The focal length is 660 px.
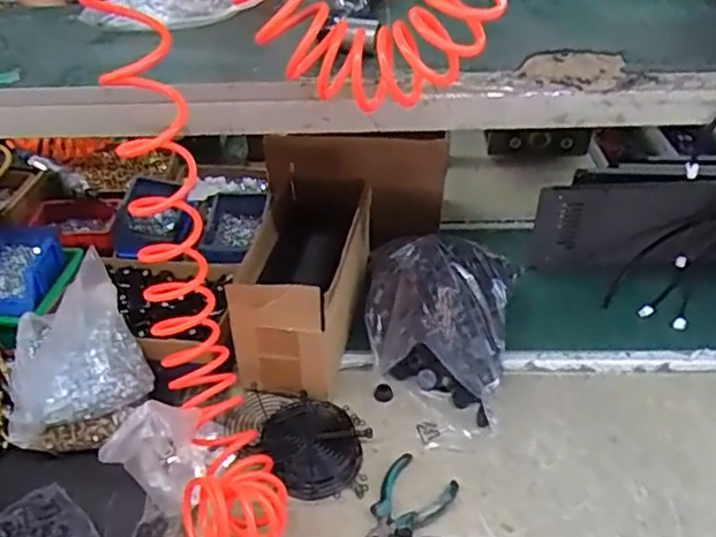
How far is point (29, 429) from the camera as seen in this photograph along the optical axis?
0.79 meters

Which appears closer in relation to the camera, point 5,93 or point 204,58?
point 5,93

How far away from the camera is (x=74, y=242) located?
1.16 m

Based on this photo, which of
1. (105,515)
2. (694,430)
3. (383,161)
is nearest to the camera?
(105,515)

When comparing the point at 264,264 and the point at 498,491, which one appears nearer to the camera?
the point at 498,491

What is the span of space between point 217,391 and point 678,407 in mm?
587

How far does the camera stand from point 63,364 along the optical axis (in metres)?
0.81

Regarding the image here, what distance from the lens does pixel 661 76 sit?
688mm

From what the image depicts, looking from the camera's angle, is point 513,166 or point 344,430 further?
point 513,166

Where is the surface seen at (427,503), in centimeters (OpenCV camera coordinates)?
(7.7, 26.4, 74.6)

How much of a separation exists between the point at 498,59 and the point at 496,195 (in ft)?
1.70

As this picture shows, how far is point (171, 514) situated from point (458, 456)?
34.3 cm

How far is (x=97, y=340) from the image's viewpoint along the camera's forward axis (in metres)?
0.85

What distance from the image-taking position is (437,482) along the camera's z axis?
77.2cm

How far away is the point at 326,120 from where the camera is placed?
0.71 meters

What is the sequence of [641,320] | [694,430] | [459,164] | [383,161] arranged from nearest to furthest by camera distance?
[694,430] < [641,320] < [383,161] < [459,164]

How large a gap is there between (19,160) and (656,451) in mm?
1309

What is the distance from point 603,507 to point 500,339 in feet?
0.79

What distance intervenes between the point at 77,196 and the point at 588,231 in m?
0.92

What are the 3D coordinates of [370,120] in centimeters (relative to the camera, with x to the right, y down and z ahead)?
(1.3, -15.8, 70.5)

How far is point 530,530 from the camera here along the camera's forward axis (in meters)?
0.73

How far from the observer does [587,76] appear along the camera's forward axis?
69.4 centimetres

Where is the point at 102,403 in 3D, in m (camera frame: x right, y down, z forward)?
(-0.317, 0.168, 0.799)
